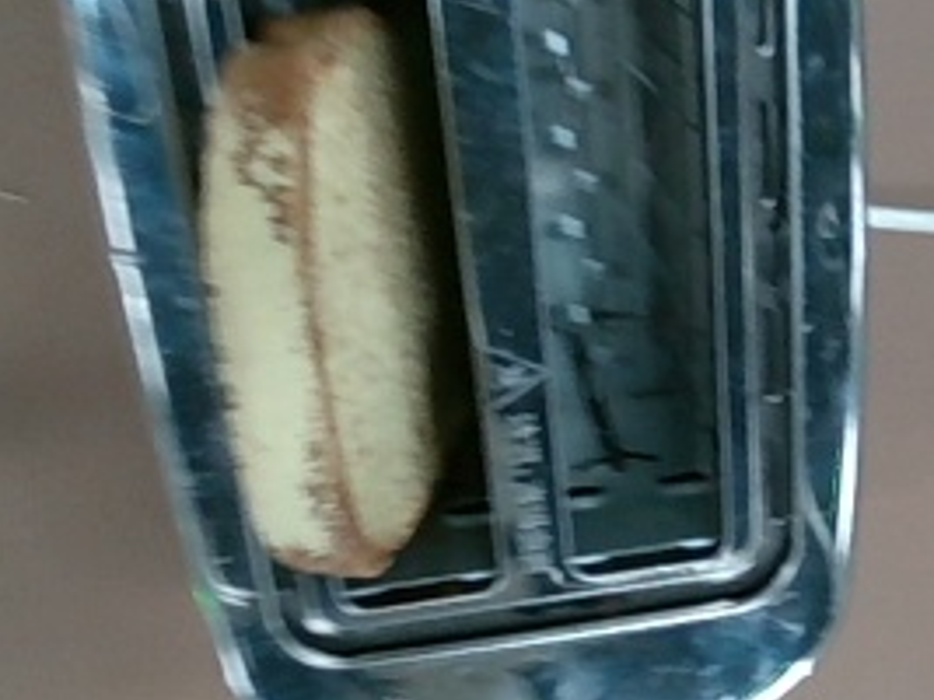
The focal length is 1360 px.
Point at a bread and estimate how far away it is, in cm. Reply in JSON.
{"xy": [330, 295], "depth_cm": 24.1}
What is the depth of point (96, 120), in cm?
25.4
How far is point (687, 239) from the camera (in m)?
0.288
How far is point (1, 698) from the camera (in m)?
0.503
